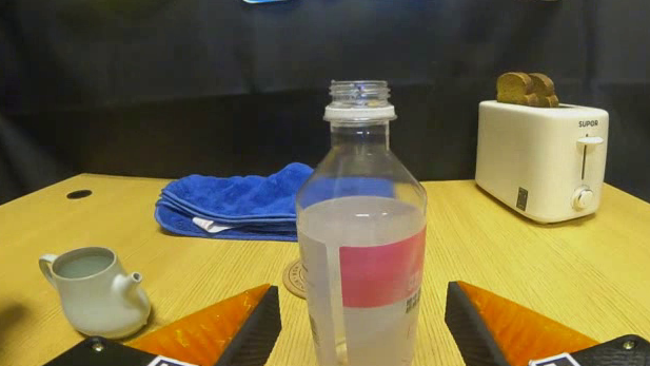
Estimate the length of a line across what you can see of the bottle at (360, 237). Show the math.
Actual size ≈ 4.9 cm
Edges: (298, 237), (424, 237)
Size in pixels = 424 - 298 = 126 px
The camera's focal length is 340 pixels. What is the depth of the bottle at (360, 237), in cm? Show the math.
Distance = focal length × actual size / size in pixels = 340 × 4.9 / 126 = 13.2 cm
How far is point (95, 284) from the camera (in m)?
0.152
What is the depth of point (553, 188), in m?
0.354
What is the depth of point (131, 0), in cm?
49.7
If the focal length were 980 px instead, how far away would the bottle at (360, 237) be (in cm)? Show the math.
Distance = focal length × actual size / size in pixels = 980 × 4.9 / 126 = 38.1 cm
